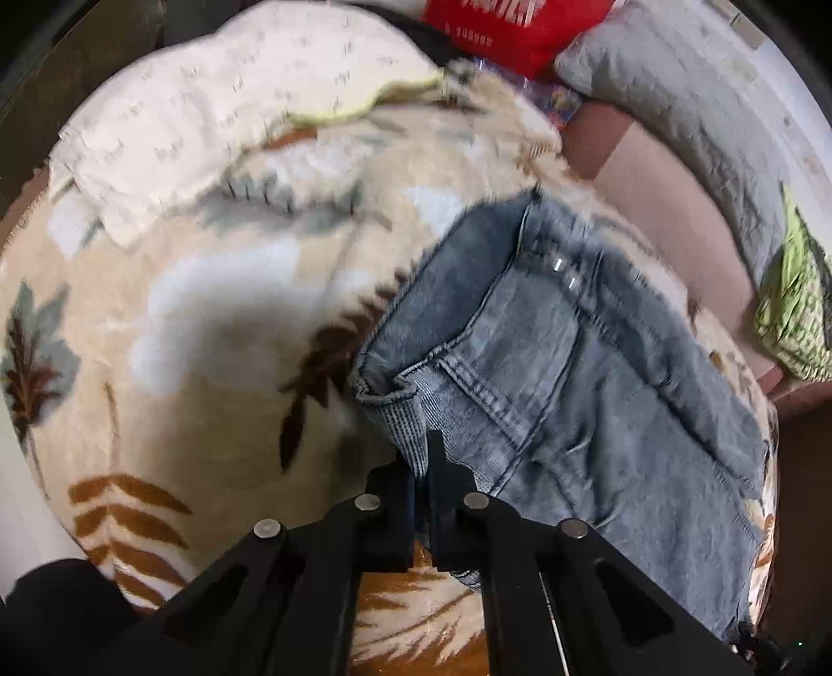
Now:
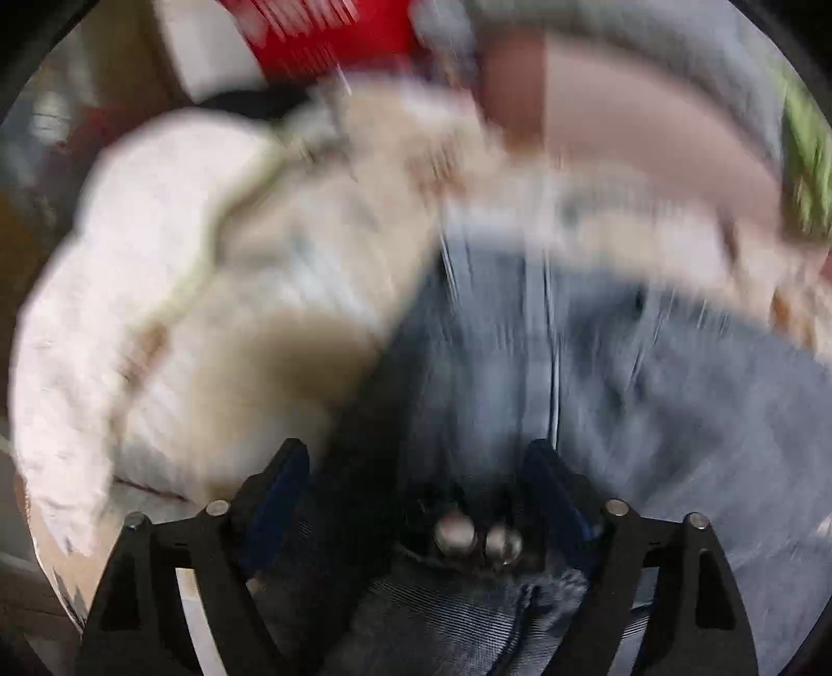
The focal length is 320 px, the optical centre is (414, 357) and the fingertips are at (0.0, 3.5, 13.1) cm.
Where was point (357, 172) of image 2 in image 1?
[472, 122]
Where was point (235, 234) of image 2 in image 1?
[381, 111]
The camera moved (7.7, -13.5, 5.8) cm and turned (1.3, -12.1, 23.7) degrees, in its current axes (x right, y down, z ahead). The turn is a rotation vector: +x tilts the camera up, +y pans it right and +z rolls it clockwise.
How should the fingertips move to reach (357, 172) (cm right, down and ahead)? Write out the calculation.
Match in image 1: (472, 122)
Lens distortion: large, but it has little effect on this depth
Corrected for the turn = (472, 122) rotated by (-1.3, 12.1, -23.7) degrees = (440, 109)
Parallax in x = 440 - 357 = 83 px
Pixels from centre = 440 - 414 = 26 px
Depth = (focal length × move right - pixels from centre × move ahead) / parallax = (320 × 7.7 - 26 × 5.8) / 83 = (2464 - 150.8) / 83 = 2313.2 / 83 = 27.9 cm
Right of the camera ≈ -5.7 cm
Down from the camera ≈ -18.5 cm
Offset = (right, down, depth) - fingertips = (-5.7, -18.5, 27.9) - (0.0, 3.5, 13.1) = (-5.7, -22.0, 14.8) cm
Would the fingertips close on that exact spot? no
